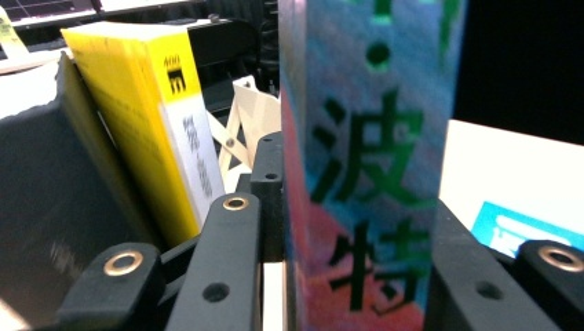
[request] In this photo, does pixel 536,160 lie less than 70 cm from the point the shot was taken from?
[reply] Yes
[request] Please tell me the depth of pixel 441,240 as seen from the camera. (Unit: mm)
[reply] Around 65 mm
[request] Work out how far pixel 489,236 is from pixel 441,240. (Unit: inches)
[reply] Around 8.4 in
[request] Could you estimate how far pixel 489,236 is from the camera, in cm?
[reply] Around 23.3 cm
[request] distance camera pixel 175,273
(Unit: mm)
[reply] Around 72 mm
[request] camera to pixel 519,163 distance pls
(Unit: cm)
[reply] Around 38.0 cm
